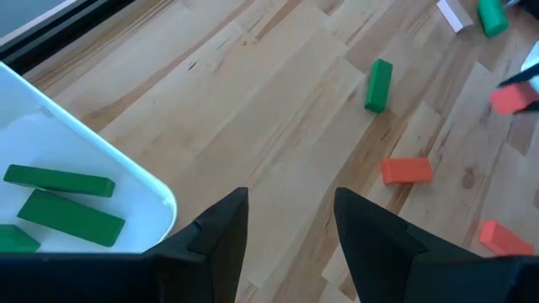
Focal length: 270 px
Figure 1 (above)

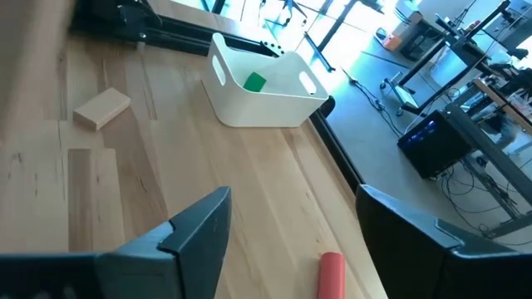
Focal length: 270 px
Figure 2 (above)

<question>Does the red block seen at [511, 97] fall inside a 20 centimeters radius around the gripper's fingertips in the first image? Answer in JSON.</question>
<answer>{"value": false}</answer>
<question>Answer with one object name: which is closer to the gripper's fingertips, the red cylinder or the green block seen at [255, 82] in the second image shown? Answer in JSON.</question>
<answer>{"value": "red cylinder"}</answer>
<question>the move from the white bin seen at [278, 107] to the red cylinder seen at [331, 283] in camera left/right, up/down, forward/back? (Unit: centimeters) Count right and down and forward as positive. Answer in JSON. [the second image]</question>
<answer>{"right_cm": 6.0, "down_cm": 22.7, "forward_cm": -12.2}</answer>
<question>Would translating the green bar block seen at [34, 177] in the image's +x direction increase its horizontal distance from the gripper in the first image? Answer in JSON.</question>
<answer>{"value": false}</answer>
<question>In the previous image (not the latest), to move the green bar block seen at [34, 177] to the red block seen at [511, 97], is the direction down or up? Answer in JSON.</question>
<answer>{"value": "up"}</answer>
